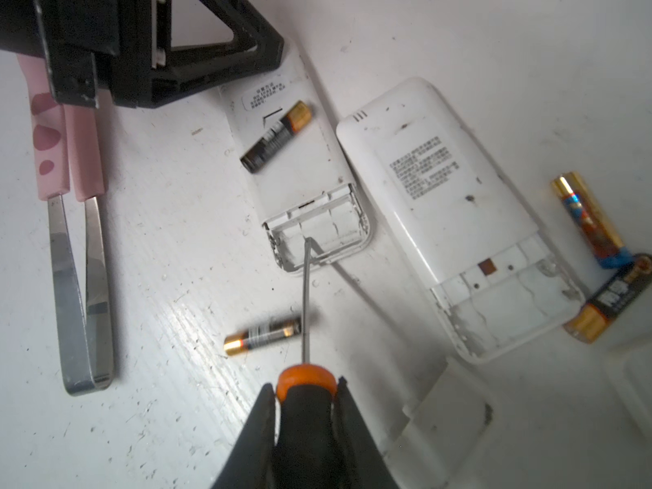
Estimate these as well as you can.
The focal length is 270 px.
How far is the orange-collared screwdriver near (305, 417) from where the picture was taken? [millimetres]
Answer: 76 millimetres.
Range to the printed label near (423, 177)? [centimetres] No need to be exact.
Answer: 13 centimetres.
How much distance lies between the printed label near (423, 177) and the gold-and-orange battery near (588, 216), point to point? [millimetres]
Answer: 72 millimetres.
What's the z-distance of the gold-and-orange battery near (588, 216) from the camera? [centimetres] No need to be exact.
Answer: 13 centimetres.
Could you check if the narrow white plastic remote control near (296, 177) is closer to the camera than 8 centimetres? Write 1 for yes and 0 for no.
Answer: 0
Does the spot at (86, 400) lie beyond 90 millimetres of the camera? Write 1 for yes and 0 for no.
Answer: 1
